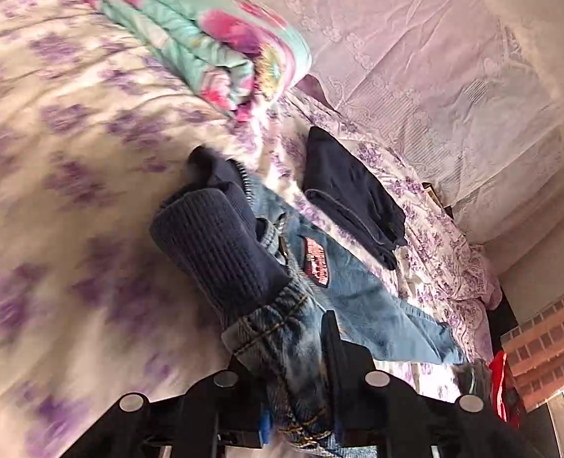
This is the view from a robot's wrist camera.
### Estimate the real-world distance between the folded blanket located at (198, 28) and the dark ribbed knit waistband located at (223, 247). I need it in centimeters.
around 38.3 cm

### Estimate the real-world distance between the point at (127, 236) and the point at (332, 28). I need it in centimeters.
around 72.6 cm

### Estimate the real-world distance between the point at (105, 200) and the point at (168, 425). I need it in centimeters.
around 18.1 cm

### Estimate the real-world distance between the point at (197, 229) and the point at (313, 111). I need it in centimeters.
around 67.0 cm

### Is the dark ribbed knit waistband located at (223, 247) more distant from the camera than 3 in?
yes

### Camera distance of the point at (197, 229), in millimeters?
around 123 mm

